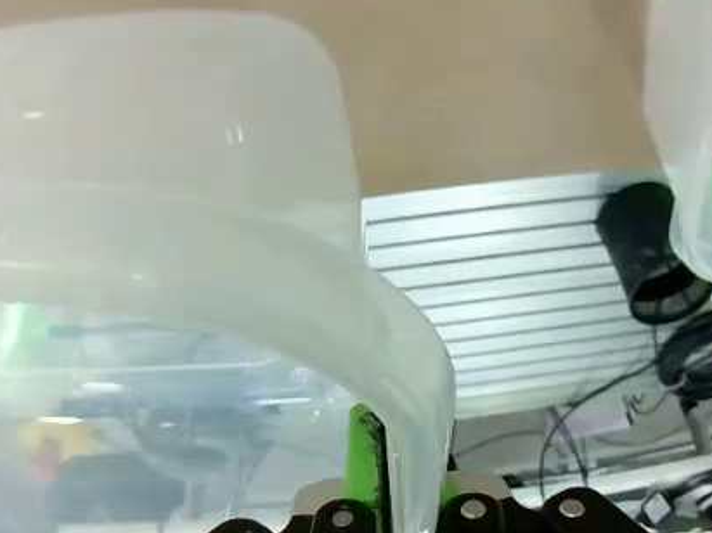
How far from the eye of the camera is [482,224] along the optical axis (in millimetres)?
550

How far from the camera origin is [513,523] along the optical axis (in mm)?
105

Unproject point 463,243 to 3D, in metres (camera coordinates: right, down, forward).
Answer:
(0.097, -0.022, 0.564)

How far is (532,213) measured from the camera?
21.35 inches

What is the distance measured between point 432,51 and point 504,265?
0.34 metres

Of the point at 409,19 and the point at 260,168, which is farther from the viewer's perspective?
the point at 260,168

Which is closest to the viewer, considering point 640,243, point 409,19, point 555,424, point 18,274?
point 18,274

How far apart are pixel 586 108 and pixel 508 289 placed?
1.087ft

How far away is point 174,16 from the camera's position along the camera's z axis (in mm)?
257

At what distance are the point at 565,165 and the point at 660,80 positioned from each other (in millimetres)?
72

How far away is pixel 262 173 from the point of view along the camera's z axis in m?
0.32

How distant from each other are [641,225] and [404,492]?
18.30 inches

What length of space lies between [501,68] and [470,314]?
38.2cm

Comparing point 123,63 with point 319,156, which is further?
point 319,156

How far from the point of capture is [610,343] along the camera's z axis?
68.2 cm

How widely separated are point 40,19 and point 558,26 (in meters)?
0.24

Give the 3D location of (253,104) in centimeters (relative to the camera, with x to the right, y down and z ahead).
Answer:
(-4.9, -7.8, 29.4)

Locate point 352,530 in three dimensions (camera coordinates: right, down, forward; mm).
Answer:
(-1, 45, 101)

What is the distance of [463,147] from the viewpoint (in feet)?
1.04

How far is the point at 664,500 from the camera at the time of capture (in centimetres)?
74.1

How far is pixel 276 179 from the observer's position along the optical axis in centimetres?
32.4

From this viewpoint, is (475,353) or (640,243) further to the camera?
(475,353)

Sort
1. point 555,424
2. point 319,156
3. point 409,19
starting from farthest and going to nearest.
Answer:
1. point 555,424
2. point 319,156
3. point 409,19
